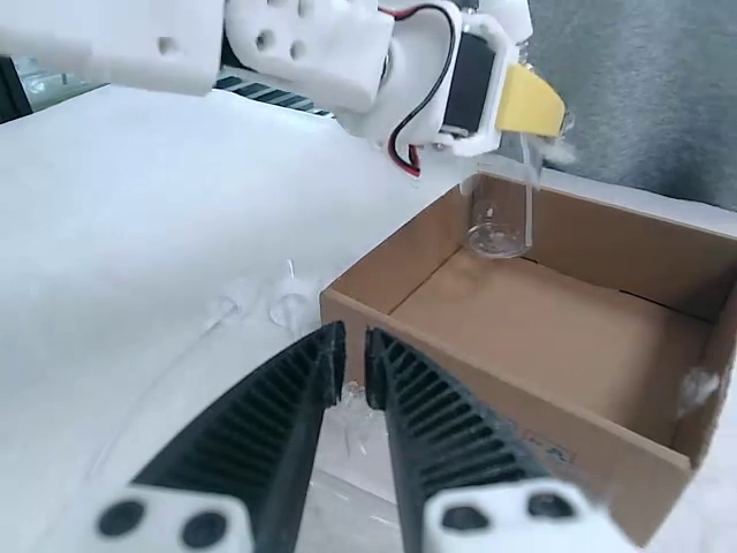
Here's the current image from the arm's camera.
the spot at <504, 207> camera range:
39.6 cm.
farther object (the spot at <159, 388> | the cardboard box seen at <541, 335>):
The cardboard box seen at <541, 335>.
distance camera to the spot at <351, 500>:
24.1 cm.
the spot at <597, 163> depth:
50.6 cm.
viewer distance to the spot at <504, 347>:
34.2 cm.
